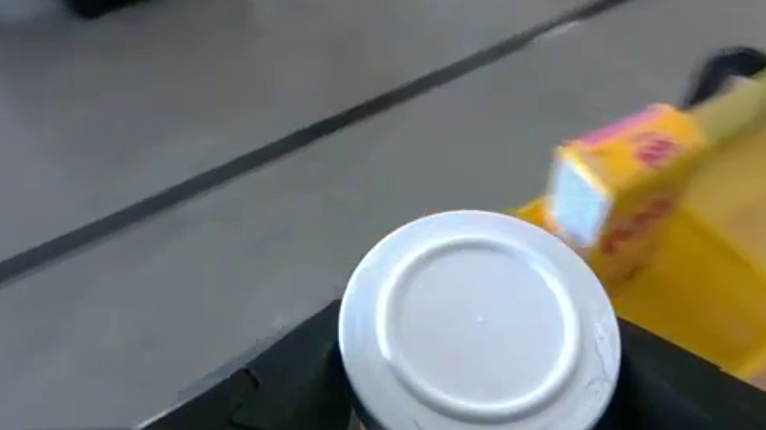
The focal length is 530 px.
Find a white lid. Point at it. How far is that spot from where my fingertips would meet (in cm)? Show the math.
Where the fingertips would meet: pixel (466, 325), depth ≈ 11.0 cm
White lid: pixel (479, 331), depth ≈ 8.3 cm
Ahead = object depth − fingertip depth = 8.3 − 11.0 = -2.7 cm
Right of the fingertips ≈ 0.0 cm
Down from the fingertips ≈ -0.4 cm
Total distance = √(ahead² + right² + down²) = √((-2.7)² + 0.0² + (-0.4)²) = 2.7 cm
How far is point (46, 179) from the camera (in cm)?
164.2
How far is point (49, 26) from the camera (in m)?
2.152
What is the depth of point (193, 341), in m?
1.292
